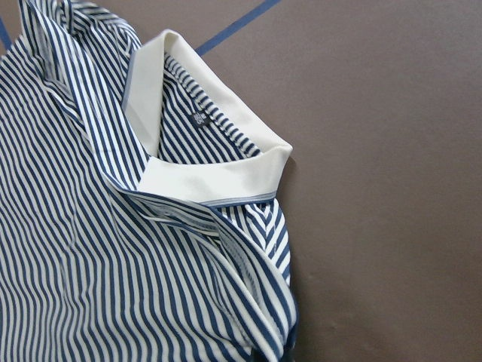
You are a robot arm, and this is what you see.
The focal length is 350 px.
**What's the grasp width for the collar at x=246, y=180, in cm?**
11.2 cm

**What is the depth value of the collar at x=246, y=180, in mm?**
267 mm

